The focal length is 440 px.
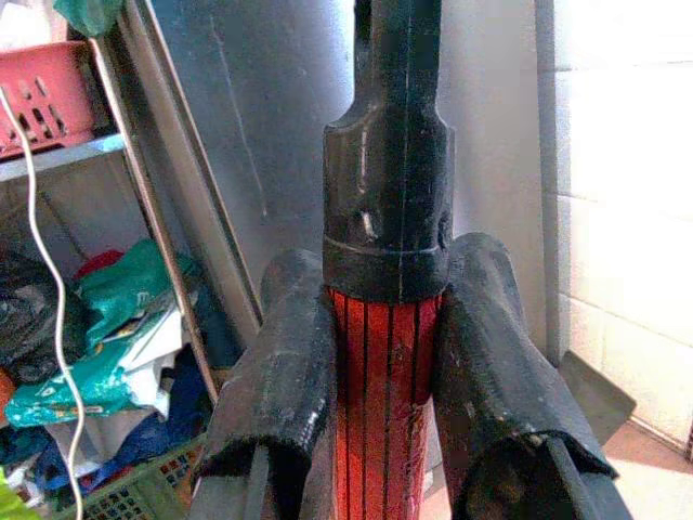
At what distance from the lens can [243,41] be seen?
479mm

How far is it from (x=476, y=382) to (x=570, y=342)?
110.3 centimetres

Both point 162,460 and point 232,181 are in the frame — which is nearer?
point 232,181

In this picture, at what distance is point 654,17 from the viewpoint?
646 mm

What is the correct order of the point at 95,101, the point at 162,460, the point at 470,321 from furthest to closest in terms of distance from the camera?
the point at 162,460 > the point at 95,101 > the point at 470,321

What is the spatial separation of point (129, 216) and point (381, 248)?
1106 mm

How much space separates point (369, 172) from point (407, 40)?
1.9cm

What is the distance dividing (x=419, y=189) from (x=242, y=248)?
0.52 m

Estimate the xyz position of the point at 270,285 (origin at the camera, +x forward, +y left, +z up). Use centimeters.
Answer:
(9.0, 1.6, -0.5)

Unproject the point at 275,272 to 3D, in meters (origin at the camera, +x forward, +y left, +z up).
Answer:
(0.091, 0.015, -0.003)

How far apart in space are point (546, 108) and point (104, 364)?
92.0 cm

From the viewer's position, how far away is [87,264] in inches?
39.40

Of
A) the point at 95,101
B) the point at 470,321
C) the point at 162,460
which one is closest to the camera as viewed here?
the point at 470,321

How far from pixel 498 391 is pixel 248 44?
0.51 m

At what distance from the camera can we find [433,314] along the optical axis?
7.5 cm

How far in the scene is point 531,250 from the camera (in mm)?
835

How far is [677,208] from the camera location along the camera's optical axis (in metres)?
0.71

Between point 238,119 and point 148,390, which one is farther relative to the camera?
point 148,390

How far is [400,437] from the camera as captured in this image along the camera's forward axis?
0.282 feet

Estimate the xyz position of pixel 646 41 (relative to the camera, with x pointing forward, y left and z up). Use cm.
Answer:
(66.3, -45.3, 33.0)

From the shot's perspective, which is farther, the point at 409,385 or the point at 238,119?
the point at 238,119

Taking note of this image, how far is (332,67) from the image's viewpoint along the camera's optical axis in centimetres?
53.7

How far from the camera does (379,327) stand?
2.87 inches
